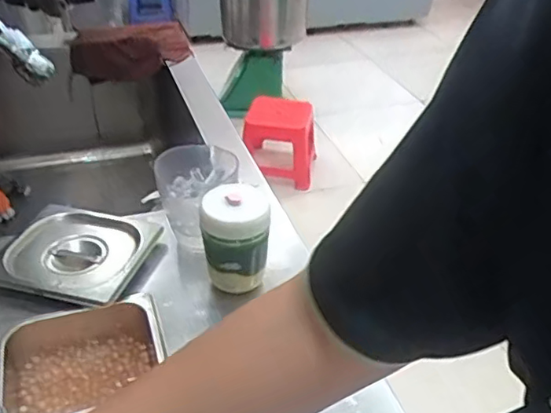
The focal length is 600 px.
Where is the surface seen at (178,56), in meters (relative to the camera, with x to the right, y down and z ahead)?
(-0.218, -0.336, 1.344)

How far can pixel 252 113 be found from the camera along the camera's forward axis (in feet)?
6.991

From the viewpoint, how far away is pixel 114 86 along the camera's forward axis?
4.490 feet

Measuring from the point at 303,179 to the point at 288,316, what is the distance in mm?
2006

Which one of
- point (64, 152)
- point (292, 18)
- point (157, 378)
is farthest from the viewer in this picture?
point (292, 18)

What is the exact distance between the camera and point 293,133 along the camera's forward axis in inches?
90.27

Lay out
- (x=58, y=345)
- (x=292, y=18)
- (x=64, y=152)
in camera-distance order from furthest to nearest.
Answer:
(x=292, y=18)
(x=64, y=152)
(x=58, y=345)

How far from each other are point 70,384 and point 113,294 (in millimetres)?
107

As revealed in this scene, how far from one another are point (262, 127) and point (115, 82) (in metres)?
0.863

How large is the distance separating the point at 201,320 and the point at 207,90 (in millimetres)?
752

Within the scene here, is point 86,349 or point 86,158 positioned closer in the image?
point 86,349

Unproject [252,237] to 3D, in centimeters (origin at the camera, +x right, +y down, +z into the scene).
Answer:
(-2.5, 3.4, 65.7)

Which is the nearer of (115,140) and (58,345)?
(58,345)

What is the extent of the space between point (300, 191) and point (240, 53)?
0.786 m

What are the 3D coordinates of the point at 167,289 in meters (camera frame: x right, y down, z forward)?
(-0.133, 0.103, 0.746)

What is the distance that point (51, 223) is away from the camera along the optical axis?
2.611 feet

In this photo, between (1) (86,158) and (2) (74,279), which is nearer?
(2) (74,279)

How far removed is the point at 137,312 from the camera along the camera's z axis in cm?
69.9

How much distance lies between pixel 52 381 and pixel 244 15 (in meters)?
2.168

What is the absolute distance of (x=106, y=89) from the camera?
135.3cm

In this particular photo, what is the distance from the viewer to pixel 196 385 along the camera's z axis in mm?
364

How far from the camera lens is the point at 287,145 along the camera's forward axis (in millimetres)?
2521

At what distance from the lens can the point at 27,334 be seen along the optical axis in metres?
0.675
